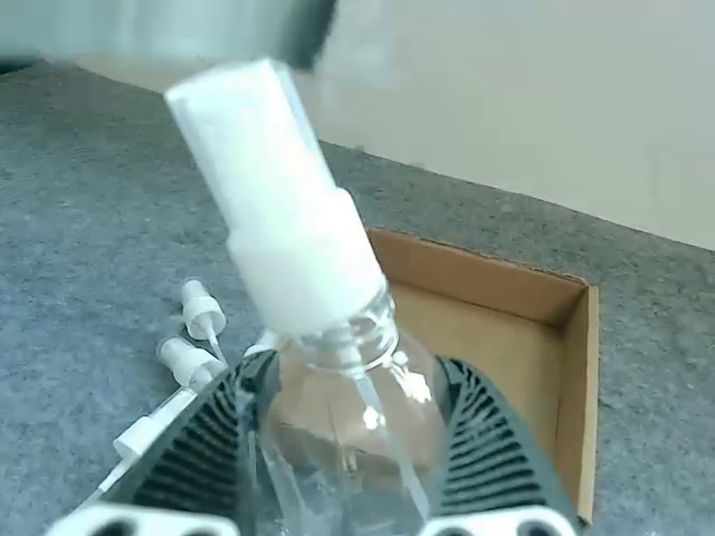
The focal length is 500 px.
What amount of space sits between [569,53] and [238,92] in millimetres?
377

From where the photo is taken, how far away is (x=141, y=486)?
0.254 ft

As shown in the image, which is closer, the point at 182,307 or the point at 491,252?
the point at 182,307

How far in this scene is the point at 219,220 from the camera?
408 millimetres

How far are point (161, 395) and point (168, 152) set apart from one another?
0.957ft

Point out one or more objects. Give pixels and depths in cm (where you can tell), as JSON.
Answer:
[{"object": "cardboard box", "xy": [492, 279], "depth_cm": 33.1}, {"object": "clear bottle", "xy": [335, 391]}]

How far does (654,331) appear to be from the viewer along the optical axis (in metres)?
0.34

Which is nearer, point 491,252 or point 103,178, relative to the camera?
point 491,252

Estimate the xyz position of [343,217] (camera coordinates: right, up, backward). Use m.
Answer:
(-0.005, 0.009, -0.088)

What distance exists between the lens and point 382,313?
9.6 cm

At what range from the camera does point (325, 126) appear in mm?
522

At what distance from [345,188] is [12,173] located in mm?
294

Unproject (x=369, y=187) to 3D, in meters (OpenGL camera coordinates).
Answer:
(-0.001, 0.075, -0.463)

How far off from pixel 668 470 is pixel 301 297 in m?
0.26

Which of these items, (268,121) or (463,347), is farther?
(463,347)

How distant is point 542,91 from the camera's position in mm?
409

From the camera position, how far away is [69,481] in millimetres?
238

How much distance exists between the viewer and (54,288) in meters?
0.34
